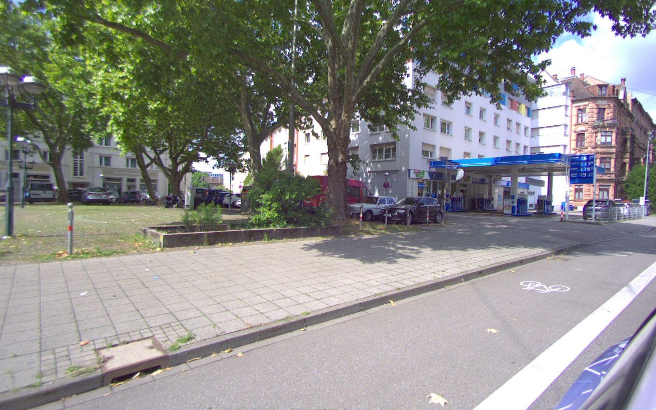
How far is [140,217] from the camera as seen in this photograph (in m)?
15.0

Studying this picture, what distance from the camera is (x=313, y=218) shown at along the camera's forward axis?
10.9 metres

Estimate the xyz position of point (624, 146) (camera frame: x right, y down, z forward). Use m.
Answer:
(45.10, -7.89, 50.85)

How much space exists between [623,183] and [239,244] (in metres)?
63.5

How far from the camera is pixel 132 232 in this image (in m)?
10.1

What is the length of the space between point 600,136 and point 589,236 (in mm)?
42673

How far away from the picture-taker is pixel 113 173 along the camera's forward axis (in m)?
52.4

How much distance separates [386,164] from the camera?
3348 cm

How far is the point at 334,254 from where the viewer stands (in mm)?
7931

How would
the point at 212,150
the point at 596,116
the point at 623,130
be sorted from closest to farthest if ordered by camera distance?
1. the point at 212,150
2. the point at 596,116
3. the point at 623,130

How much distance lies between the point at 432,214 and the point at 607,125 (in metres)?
44.3

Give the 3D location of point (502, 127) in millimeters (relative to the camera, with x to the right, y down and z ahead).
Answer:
(23603, -9376, 44668)

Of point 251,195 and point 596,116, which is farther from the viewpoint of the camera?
point 596,116

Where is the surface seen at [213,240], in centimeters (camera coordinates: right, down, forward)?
(-280, 96, 858)

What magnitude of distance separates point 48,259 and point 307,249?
5197 millimetres

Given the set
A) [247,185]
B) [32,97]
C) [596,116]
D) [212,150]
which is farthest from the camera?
[596,116]

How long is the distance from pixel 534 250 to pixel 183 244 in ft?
31.8

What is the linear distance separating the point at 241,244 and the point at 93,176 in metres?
53.0

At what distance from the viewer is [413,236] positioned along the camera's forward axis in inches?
463

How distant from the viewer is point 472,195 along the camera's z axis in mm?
39943

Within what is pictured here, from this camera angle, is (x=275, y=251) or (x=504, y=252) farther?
(x=504, y=252)

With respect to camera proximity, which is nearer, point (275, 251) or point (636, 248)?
point (275, 251)

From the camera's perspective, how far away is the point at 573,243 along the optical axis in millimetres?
11914
